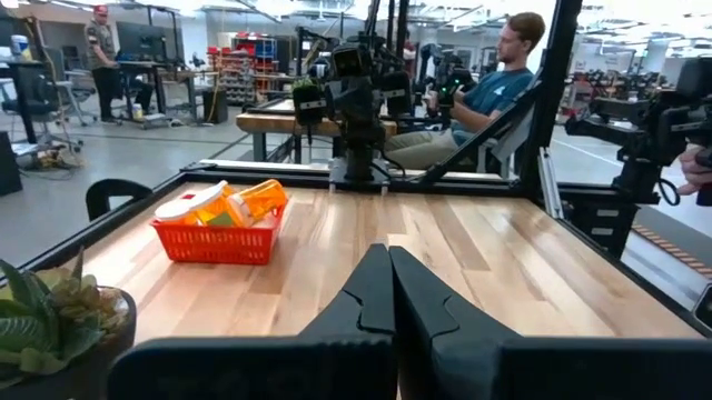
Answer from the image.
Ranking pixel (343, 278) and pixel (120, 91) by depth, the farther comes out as pixel (120, 91).
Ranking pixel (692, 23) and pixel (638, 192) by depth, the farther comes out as pixel (692, 23).
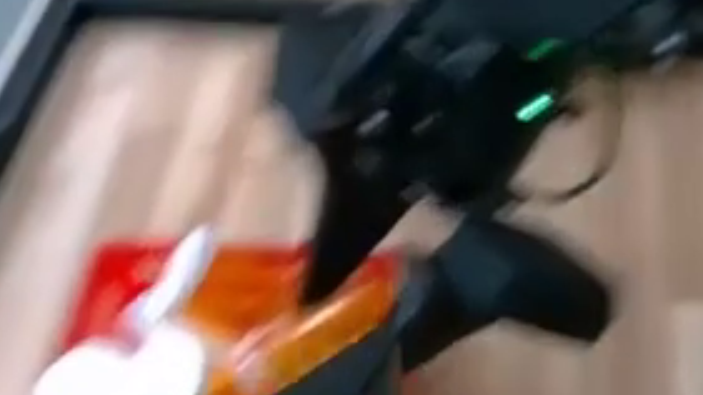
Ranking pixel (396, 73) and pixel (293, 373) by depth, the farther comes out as pixel (293, 373).
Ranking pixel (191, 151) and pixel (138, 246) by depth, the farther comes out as pixel (191, 151).
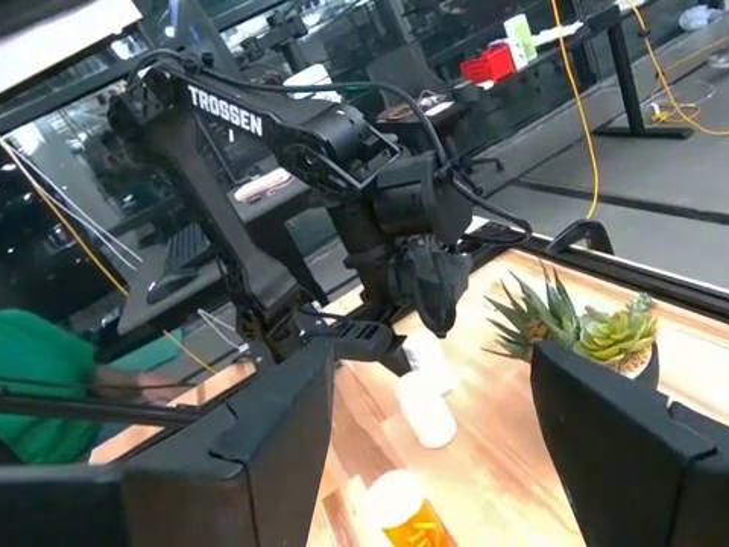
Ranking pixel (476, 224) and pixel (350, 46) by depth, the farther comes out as pixel (350, 46).
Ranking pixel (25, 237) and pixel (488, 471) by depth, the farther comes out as pixel (25, 237).
